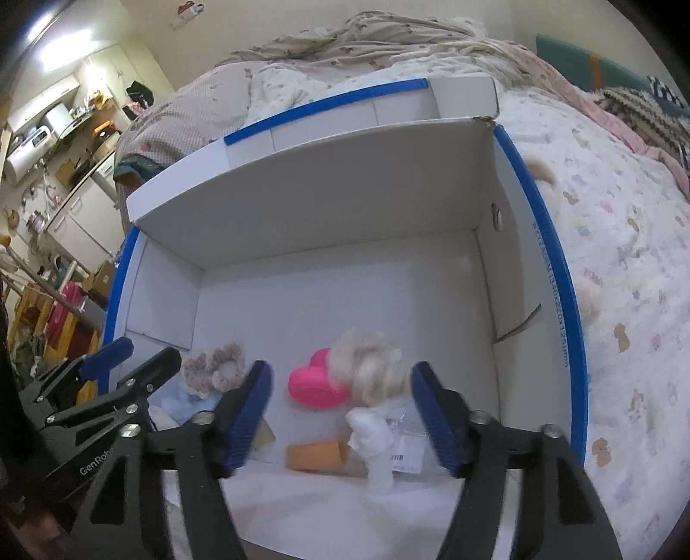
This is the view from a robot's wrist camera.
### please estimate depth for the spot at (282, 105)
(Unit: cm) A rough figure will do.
The camera is 60 cm from the spot at (282, 105).

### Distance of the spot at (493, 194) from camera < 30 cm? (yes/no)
yes

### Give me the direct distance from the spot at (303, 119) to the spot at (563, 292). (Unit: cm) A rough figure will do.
It comes to 39 cm.

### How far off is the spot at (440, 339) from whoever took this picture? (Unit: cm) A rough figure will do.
It's roughly 20 cm from the lens.

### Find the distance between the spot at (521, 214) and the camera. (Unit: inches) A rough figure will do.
Roughly 4 in from the viewpoint.

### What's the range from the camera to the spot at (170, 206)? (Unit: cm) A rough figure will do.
Around 19 cm.

